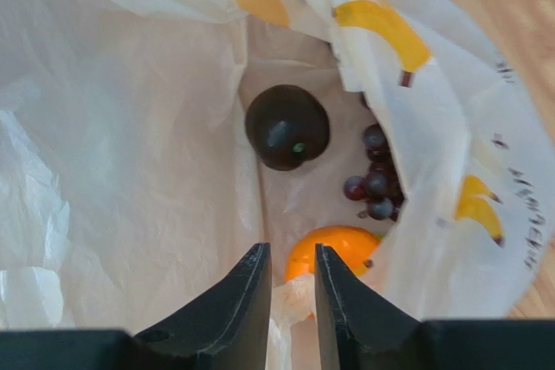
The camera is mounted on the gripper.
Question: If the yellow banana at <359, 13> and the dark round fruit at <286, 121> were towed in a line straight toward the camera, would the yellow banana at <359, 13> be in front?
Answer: yes

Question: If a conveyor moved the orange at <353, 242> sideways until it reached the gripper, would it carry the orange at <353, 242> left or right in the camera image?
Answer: left

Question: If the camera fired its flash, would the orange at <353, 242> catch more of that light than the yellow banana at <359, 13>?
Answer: no

